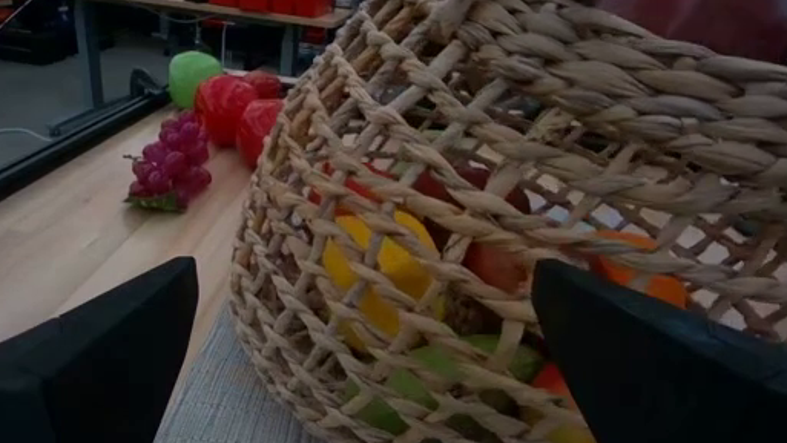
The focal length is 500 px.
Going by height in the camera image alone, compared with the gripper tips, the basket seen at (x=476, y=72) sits higher.
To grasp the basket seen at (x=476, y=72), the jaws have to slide right.
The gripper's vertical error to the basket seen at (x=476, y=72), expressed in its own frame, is 4.0 cm up.
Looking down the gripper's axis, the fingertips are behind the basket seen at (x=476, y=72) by 5.7 cm.
